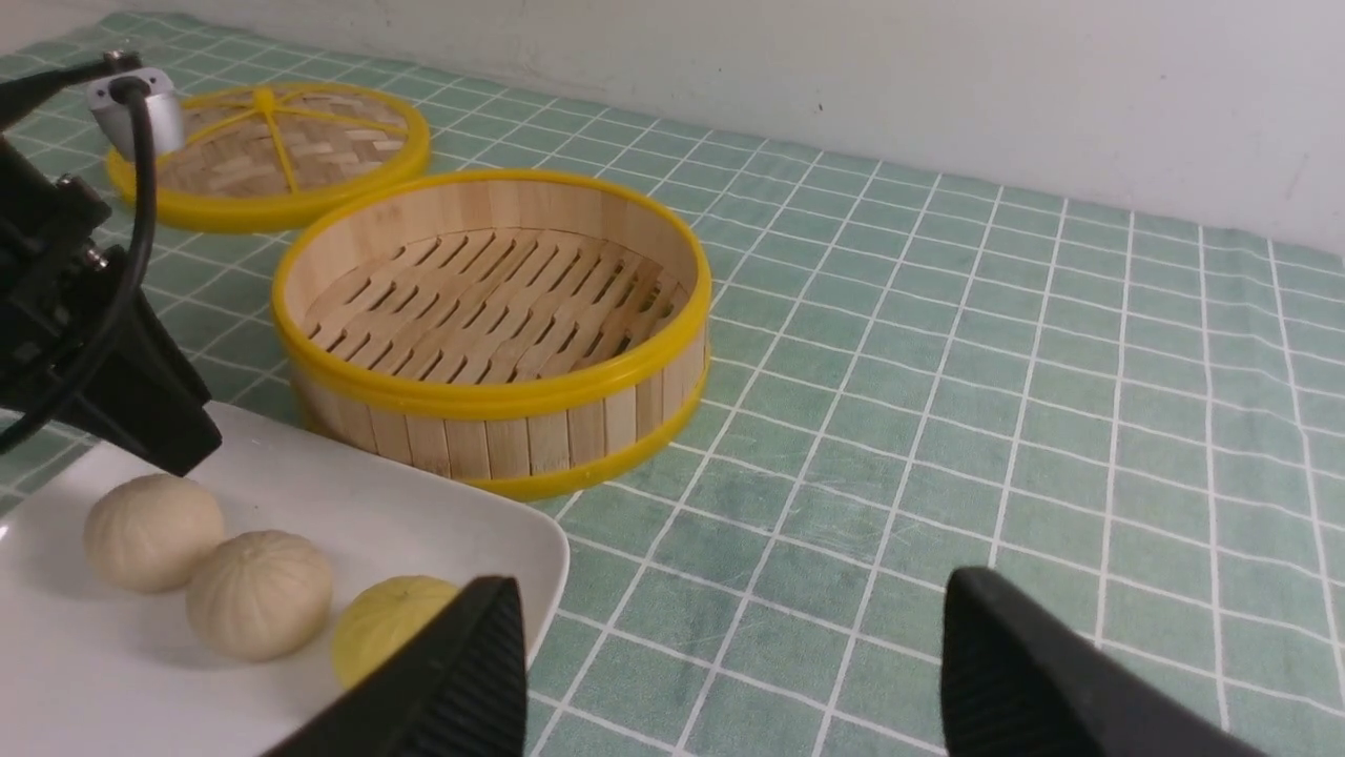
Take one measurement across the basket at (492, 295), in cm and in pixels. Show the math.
Real size ≈ 20.5 cm
Opposite edges: (277, 328), (706, 340)
Size in the image = sqrt((706 - 277)^2 + (340 - 328)^2) = 429 px
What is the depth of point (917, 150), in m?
0.76
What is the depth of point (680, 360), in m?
0.47
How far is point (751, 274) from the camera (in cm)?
63.0
